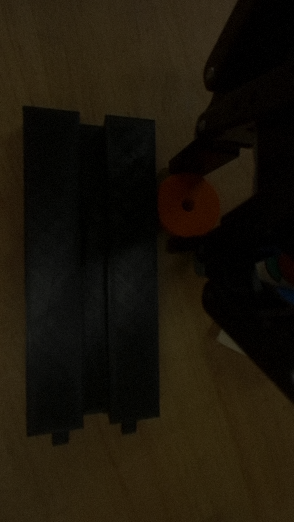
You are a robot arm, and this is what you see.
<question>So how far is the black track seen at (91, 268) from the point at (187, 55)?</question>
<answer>134 millimetres</answer>
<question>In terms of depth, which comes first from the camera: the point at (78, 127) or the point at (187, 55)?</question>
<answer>The point at (78, 127)</answer>
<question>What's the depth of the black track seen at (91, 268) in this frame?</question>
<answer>153 millimetres</answer>
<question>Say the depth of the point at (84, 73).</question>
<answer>158 millimetres</answer>
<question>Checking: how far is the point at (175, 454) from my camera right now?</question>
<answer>167 millimetres</answer>
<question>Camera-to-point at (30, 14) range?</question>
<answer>152 millimetres</answer>
